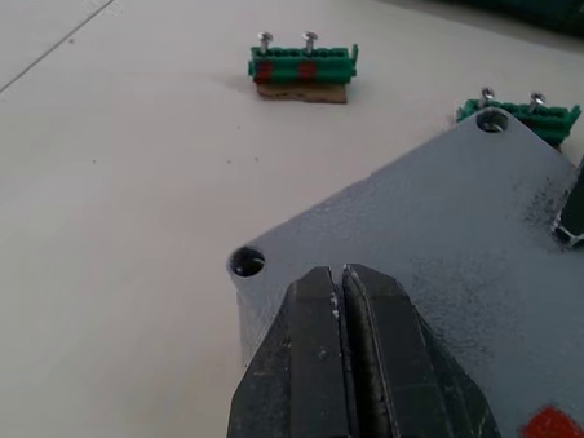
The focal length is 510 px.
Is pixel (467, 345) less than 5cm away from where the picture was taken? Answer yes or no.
no
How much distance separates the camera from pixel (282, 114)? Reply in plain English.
Around 22.3cm.
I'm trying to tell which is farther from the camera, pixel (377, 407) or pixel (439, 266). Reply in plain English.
That would be pixel (439, 266).
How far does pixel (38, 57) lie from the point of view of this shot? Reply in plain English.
Its depth is about 23.3cm.
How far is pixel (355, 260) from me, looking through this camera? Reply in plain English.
It's about 10.6cm away.
